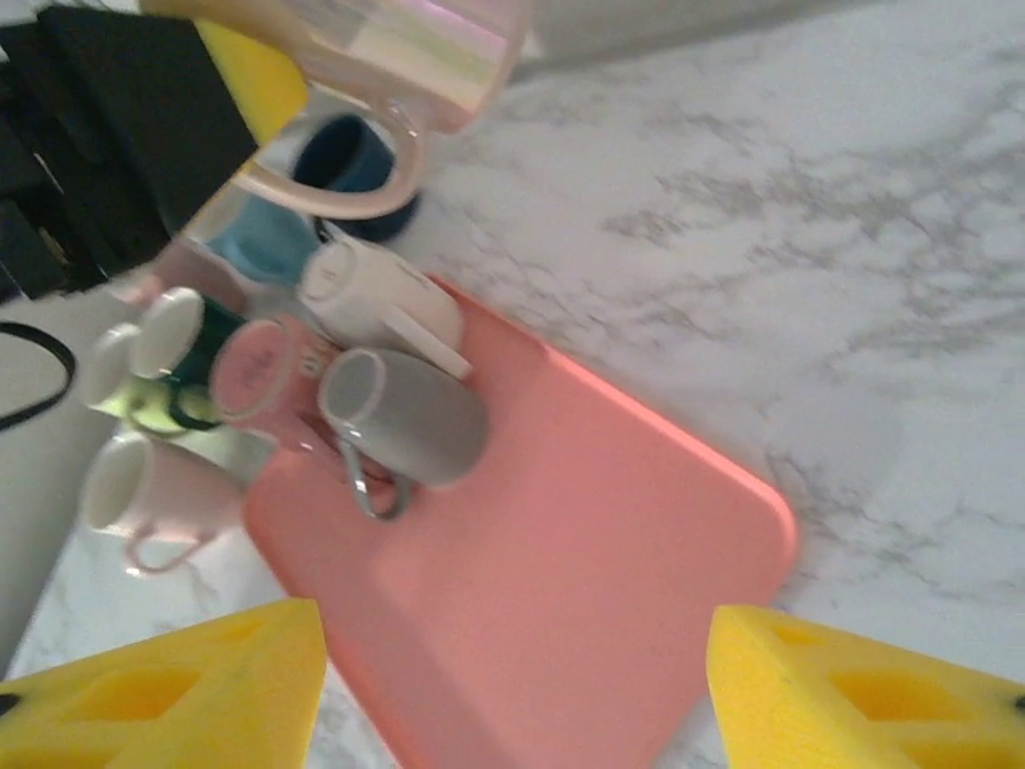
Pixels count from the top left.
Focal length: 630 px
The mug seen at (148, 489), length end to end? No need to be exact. 0.11 meters
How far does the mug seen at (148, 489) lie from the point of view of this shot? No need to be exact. 0.47 meters
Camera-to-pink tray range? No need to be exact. 0.39 meters
